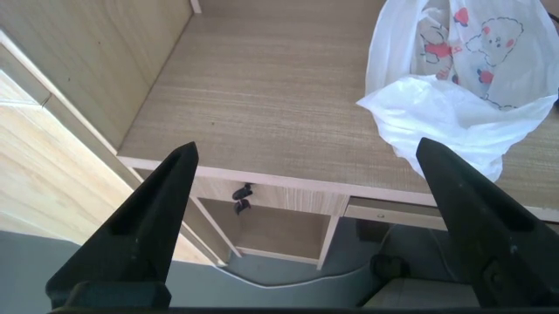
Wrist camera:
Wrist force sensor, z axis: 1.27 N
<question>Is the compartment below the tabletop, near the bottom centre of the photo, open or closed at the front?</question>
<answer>The compartment is open at the front.</answer>
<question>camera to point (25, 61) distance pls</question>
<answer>Estimated at 10 inches.</answer>
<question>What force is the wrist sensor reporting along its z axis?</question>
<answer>1.27 N</answer>
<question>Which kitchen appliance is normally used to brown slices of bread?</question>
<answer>A toaster</answer>
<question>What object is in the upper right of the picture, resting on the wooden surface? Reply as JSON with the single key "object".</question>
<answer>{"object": "plastic bag"}</answer>
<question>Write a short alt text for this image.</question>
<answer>A robot gripper hovers over a wooden desk with a white plastic bag decorated with cartoon animals on it.</answer>
